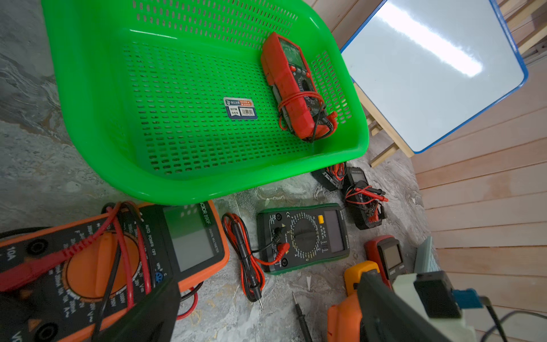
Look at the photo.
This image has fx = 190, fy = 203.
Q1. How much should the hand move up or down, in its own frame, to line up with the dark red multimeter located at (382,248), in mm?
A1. For the arm to point straight at the dark red multimeter located at (382,248), its up/down shift in the gripper's own frame is 188 mm down.

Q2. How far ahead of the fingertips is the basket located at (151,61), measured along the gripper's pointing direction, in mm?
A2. 219 mm in the pointing direction.

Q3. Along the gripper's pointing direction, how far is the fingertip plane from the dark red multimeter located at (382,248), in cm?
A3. Approximately 19.8 cm.

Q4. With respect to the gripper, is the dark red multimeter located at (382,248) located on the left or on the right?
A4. I'm going with right.

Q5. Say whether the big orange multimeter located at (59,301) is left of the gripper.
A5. Yep

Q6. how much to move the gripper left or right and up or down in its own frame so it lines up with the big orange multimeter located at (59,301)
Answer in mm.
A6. Move the gripper 134 mm to the left and 35 mm down.

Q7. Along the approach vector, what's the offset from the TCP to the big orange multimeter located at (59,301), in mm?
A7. Still 13 mm.

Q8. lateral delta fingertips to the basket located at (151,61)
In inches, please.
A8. Roughly 5.9 in to the left.

